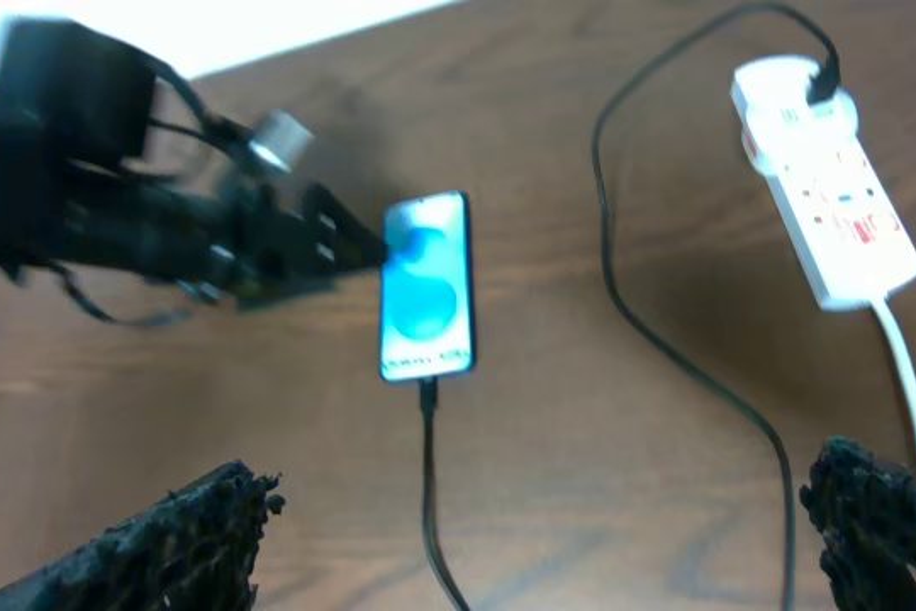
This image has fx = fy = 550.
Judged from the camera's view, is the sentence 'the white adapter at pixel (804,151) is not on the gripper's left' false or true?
true
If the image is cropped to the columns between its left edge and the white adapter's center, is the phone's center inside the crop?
yes
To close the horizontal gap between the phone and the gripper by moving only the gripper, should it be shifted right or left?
left
